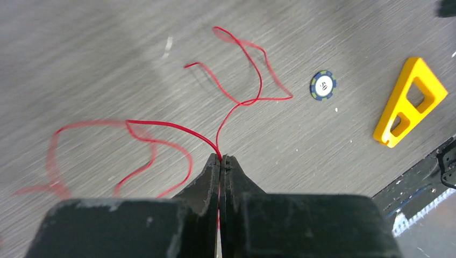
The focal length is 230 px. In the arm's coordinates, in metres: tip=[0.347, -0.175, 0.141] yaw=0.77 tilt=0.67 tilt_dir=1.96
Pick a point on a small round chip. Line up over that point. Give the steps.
Small round chip: pixel (323, 80)
Going straight down, the gripper lands at: (192, 117)
Gap right in the picture: about 0.175 m
Gap up in the picture: about 0.042 m
Picture right, in the arm's axes = (cos(yaw), sin(yaw)) = (cos(0.77), sin(0.77)) = (0.718, 0.696)
Picture up, in the arm's axes = (-sin(yaw), cos(yaw)) = (-0.696, 0.718)
Move = gap right * picture right + gap up * picture up = 0.175 * (0.718, 0.696) + 0.042 * (-0.696, 0.718) = (0.096, 0.152) m
New position = tip + move = (0.347, -0.175) + (0.096, 0.152) = (0.443, -0.023) m
Distance to move = sqrt(0.096^2 + 0.152^2) = 0.180 m
Lined up before moving (within 0.02 m)? 0.180 >= 0.02, so no
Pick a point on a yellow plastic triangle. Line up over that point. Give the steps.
Yellow plastic triangle: pixel (417, 73)
Going straight down, the gripper lands at: (192, 117)
Gap right in the picture: about 0.325 m
Gap up in the picture: about 0.050 m
Picture right, in the arm's axes = (cos(yaw), sin(yaw)) = (cos(0.77), sin(0.77)) = (0.718, 0.696)
Picture up, in the arm's axes = (-sin(yaw), cos(yaw)) = (-0.696, 0.718)
Move = gap right * picture right + gap up * picture up = 0.325 * (0.718, 0.696) + 0.050 * (-0.696, 0.718) = (0.199, 0.262) m
New position = tip + move = (0.347, -0.175) + (0.199, 0.262) = (0.546, 0.087) m
Distance to move = sqrt(0.199^2 + 0.262^2) = 0.329 m
Lined up before moving (within 0.02 m)? 0.329 >= 0.02, so no
